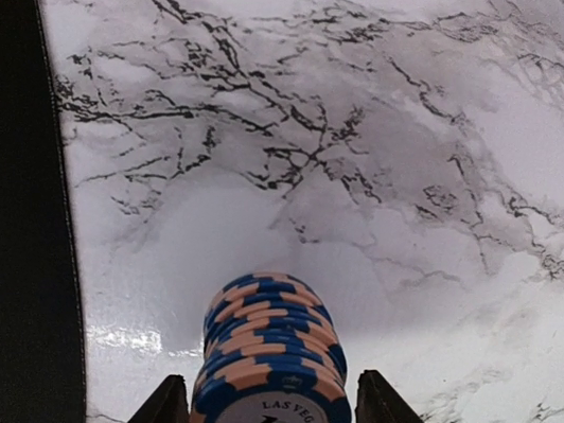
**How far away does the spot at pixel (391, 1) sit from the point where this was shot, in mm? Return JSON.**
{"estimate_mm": 100}

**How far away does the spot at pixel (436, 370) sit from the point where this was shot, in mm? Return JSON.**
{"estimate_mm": 129}

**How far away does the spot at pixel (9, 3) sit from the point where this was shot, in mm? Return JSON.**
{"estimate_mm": 81}

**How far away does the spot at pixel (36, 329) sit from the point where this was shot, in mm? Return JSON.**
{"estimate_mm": 102}

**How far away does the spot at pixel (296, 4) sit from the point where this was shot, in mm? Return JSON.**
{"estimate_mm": 97}

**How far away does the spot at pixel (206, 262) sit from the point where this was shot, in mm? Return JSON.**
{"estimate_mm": 108}

